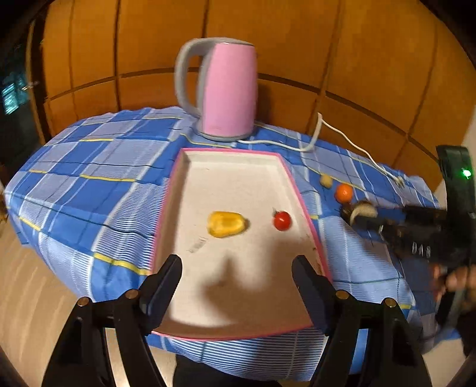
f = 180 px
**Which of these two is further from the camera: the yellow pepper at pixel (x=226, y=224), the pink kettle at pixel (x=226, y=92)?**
the pink kettle

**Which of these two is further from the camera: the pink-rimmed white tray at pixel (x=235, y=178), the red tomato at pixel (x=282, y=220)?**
the pink-rimmed white tray

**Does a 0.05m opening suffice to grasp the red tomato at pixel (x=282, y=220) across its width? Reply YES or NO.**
YES

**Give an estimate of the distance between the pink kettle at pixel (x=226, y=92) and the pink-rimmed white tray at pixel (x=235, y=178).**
19cm

